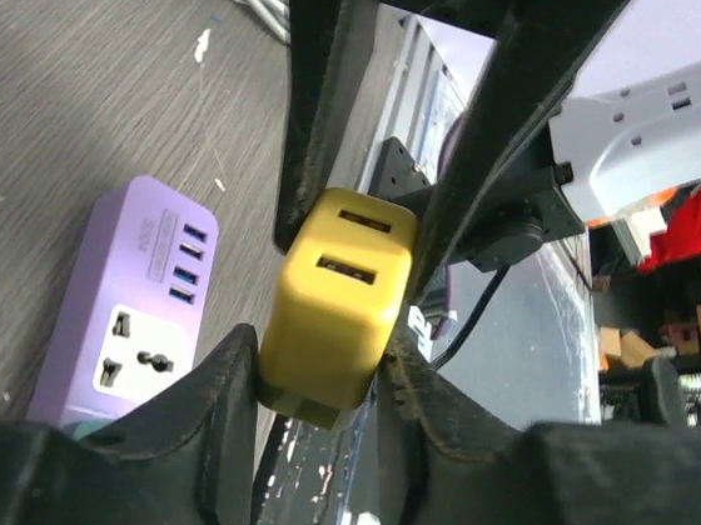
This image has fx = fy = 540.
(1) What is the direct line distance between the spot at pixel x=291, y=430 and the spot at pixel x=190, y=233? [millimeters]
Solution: About 131mm, straight-line.
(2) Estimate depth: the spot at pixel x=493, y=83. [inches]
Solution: I'd say 4.0in.
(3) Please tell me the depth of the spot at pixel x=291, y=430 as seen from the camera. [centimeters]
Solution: Close to 30.4cm.
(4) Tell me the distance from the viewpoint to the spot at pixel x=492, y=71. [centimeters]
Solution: Looks like 10.2cm.
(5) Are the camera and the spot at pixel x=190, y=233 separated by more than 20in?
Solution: No
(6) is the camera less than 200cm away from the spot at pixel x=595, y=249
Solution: Yes
